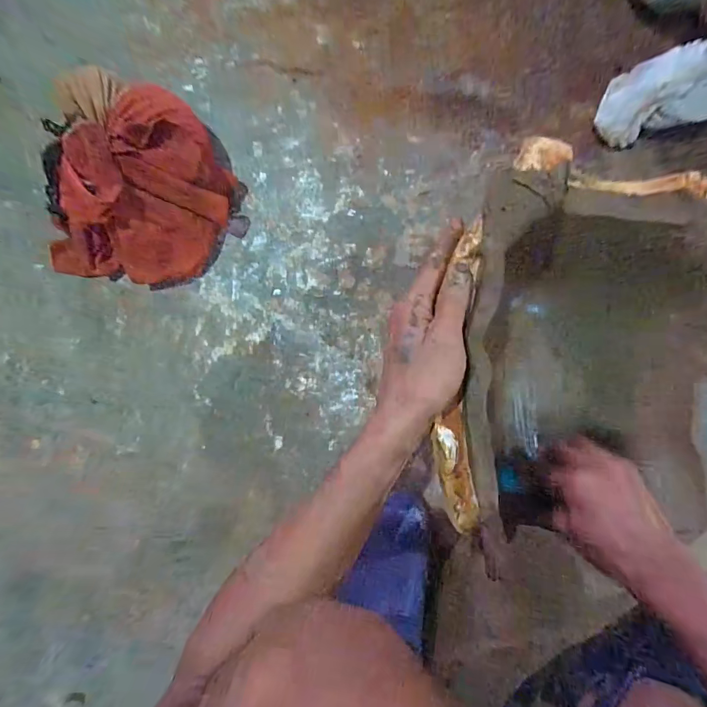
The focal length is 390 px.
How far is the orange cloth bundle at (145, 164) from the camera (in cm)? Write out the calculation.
Edges: (152, 84), (152, 289)
Real size ≈ 23.1 cm
Apparent size = 289 − 84 = 205 px
Depth = focal length × real size ÷ apparent size = 390 × 23.1 ÷ 205 = 43.9 cm
